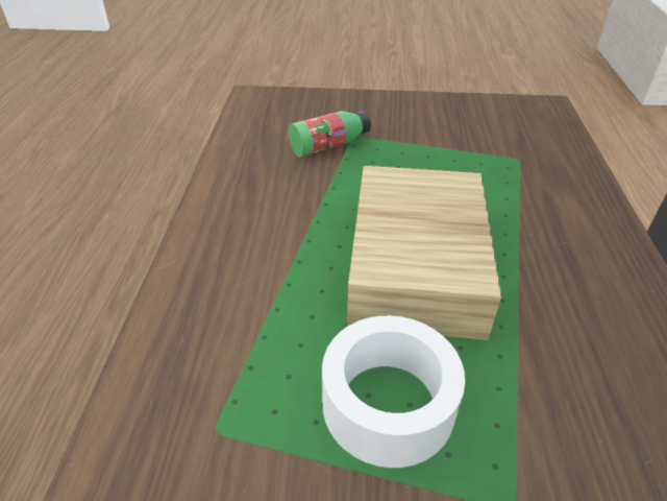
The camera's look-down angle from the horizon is 42°.
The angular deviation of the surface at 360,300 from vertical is 0°.
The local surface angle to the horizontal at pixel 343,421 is 89°.
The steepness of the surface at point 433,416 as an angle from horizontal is 0°.
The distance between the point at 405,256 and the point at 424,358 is 99 millimetres.
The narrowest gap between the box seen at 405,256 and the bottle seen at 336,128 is 120 millimetres.
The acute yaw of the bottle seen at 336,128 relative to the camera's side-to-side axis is 29°.
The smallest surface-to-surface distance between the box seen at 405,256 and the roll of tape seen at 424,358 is 23 millimetres.
